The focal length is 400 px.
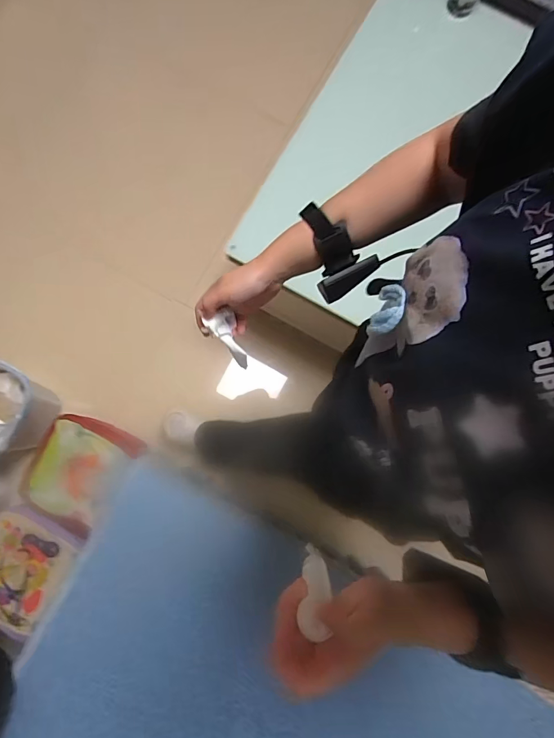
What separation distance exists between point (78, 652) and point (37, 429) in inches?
25.99

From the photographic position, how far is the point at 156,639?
30.08 inches

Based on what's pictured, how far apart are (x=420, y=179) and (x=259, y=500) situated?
0.907m

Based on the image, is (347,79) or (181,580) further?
(347,79)

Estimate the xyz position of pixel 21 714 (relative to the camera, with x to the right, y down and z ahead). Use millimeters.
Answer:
(-522, 702, 702)

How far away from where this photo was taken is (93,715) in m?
0.729

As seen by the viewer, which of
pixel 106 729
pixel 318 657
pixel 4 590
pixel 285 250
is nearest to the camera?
pixel 318 657

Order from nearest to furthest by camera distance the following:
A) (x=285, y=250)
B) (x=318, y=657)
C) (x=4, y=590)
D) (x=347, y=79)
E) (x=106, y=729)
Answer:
1. (x=318, y=657)
2. (x=285, y=250)
3. (x=106, y=729)
4. (x=4, y=590)
5. (x=347, y=79)

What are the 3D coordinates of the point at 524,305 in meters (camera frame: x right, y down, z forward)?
(0.134, -0.034, 0.248)

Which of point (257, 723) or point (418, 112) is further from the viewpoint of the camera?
point (418, 112)

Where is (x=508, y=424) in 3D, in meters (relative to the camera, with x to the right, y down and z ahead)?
(0.128, 0.034, 0.249)

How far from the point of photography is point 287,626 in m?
0.276

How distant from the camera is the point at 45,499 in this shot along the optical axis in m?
0.922

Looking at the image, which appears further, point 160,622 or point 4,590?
point 4,590

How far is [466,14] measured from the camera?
114.4cm

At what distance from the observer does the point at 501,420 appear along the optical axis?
9.90 inches

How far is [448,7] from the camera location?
1.141 metres

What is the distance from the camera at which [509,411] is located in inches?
9.80

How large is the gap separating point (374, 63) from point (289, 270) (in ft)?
3.367

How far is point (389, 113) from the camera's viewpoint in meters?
1.229

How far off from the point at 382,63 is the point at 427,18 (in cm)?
14.2

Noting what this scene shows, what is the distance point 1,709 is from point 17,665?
37.3 centimetres

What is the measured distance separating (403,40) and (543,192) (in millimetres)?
1240
